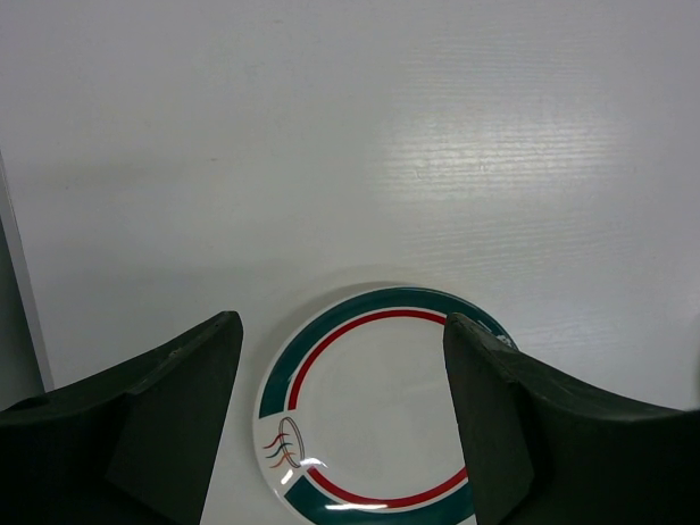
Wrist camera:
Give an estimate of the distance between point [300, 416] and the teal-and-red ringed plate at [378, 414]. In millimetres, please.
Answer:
That's roughly 57 millimetres.
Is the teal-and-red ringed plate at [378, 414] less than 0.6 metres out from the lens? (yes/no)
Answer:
yes
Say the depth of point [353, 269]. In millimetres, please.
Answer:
I'd estimate 306 millimetres.
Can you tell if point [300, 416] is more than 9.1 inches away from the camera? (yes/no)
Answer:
yes
